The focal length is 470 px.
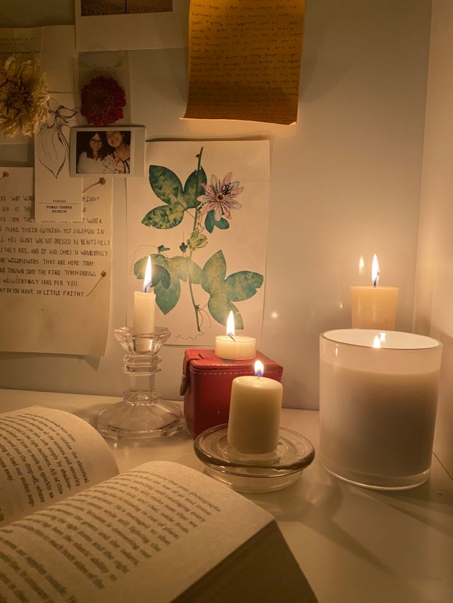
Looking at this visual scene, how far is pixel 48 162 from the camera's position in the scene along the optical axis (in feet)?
2.53

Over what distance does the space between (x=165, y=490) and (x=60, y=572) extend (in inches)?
4.3

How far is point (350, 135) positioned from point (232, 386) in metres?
0.42

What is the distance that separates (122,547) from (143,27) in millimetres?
718

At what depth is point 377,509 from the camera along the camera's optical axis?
0.45m

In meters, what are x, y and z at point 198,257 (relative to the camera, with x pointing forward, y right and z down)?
(0.75, -0.04, -0.07)

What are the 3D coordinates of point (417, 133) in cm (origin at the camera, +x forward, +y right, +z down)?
(69, 28, -24)

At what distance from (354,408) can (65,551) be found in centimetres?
31

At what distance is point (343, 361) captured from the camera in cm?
51

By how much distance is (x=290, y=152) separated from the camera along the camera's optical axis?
0.72 metres

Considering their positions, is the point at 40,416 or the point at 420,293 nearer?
the point at 40,416

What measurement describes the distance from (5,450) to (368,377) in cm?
36

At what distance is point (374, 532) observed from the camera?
411mm

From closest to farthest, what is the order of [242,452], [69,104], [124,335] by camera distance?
[242,452] < [124,335] < [69,104]

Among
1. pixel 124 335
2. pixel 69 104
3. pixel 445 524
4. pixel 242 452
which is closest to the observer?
pixel 445 524

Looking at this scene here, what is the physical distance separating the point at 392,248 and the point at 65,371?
1.85ft

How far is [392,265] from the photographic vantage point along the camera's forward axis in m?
0.71

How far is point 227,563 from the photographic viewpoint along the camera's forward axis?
0.31 metres

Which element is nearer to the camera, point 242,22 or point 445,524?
point 445,524

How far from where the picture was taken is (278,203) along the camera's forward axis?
0.73m

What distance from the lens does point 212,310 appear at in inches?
29.7

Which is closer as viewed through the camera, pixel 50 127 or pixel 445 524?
pixel 445 524

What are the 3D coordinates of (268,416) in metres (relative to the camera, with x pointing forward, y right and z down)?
(0.50, 0.04, 0.12)
